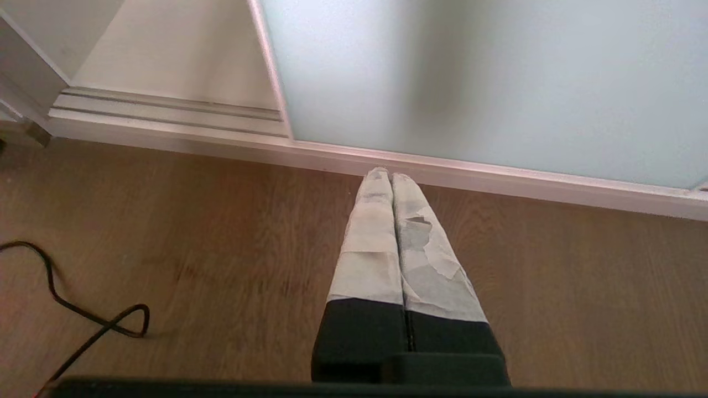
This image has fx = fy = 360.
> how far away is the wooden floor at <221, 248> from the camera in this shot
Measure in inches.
27.9
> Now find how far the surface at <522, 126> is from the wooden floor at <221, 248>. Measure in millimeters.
603
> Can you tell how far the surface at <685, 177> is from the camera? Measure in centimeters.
67.4
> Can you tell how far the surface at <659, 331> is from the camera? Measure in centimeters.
65.4
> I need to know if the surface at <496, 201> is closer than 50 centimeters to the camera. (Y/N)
N
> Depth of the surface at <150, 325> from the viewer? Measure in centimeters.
64.4
